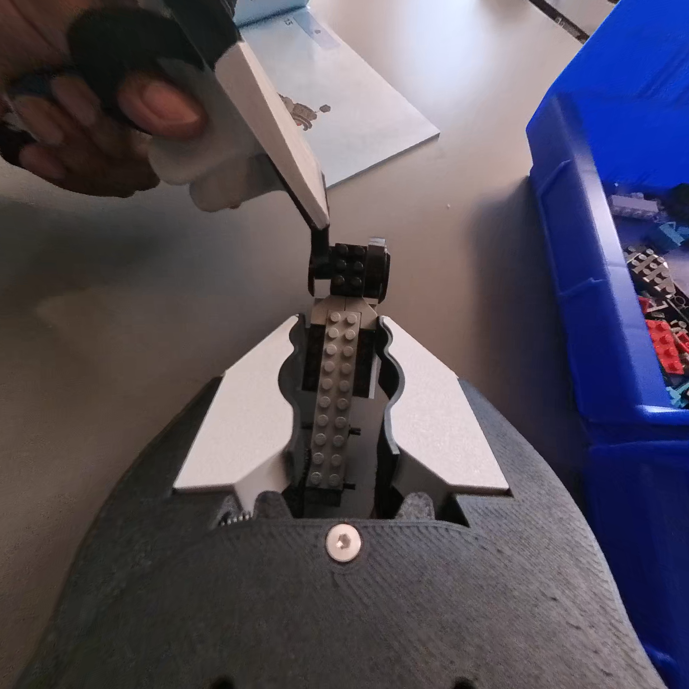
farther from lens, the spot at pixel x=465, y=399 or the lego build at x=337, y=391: the lego build at x=337, y=391
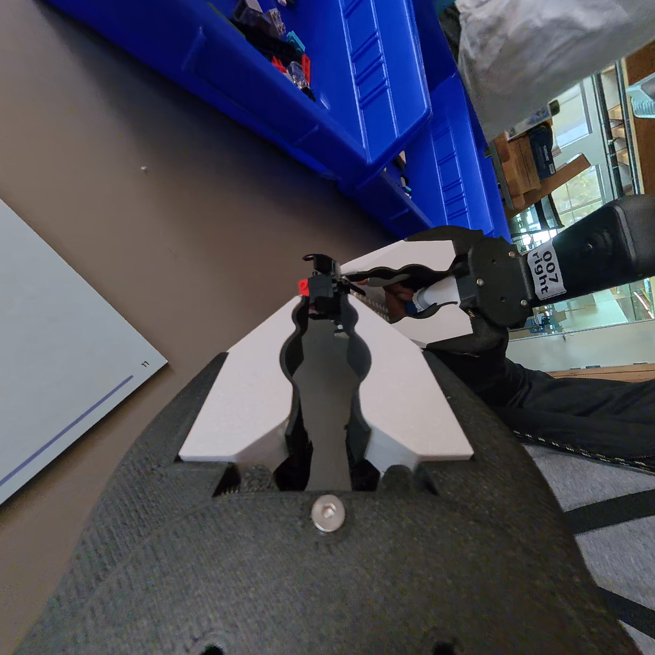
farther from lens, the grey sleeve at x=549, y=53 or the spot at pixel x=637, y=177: the spot at pixel x=637, y=177
